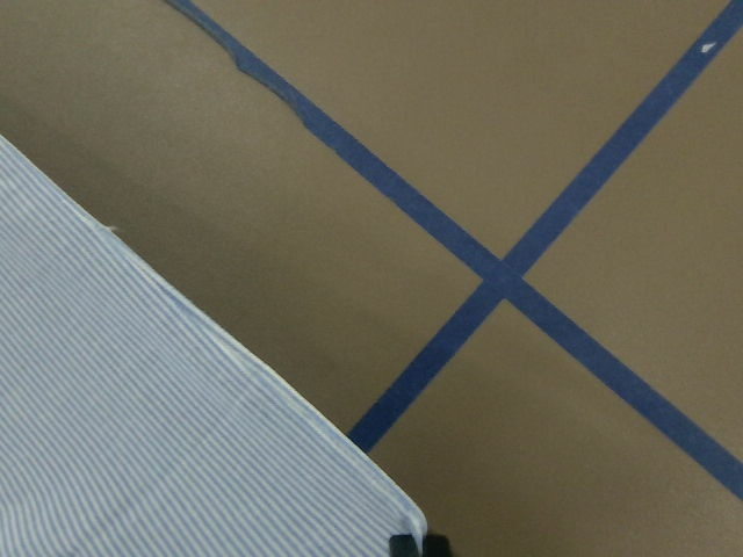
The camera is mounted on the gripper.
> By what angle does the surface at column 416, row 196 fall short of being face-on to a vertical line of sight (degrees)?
0
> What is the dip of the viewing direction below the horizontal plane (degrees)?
78
